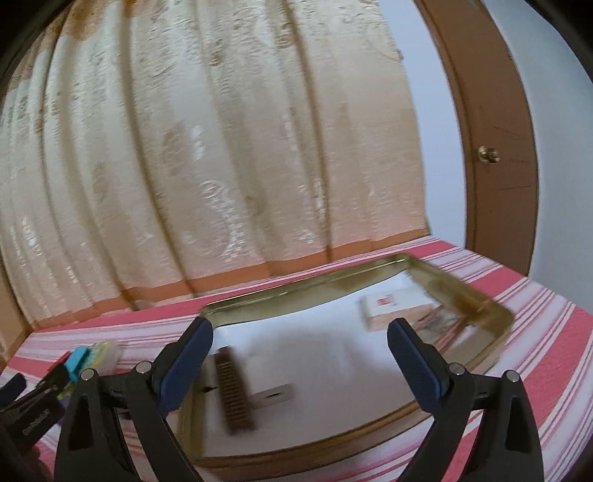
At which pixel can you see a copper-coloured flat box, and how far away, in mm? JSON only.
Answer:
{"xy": [437, 318], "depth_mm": 202}

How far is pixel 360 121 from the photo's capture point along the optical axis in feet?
1.129

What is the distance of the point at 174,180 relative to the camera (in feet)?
1.053

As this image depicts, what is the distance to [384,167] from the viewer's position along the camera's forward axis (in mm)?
392

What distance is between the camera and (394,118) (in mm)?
353

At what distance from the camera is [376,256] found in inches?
16.95

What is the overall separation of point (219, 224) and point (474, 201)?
751 millimetres

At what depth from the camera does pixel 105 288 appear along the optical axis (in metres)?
0.328

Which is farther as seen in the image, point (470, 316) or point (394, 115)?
point (394, 115)

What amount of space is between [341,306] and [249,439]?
0.197 m

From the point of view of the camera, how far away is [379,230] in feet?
1.469

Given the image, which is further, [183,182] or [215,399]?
[183,182]

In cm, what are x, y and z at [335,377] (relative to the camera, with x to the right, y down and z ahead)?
(3.4, 11.3, 18.6)

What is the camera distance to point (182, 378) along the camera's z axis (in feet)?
0.235

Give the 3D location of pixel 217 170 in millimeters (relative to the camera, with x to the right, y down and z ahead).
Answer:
(-128, -133, 325)

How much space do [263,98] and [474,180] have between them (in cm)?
67.5

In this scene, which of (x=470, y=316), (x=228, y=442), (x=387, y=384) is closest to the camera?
(x=228, y=442)

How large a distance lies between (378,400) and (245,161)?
375 mm
